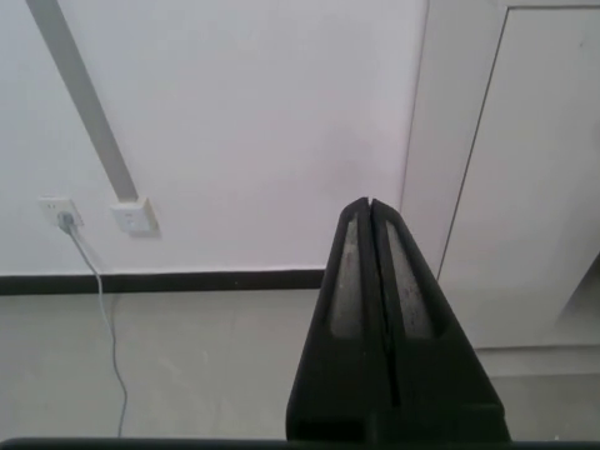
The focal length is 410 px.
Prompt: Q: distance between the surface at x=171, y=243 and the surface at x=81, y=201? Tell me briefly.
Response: Taking depth into account, the surface at x=171, y=243 and the surface at x=81, y=201 are 0.161 metres apart.

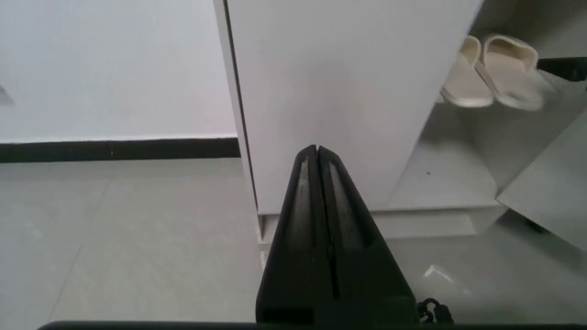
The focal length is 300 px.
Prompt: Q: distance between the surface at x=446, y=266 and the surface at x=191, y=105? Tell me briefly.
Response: Taking depth into account, the surface at x=446, y=266 and the surface at x=191, y=105 are 0.542 metres apart.

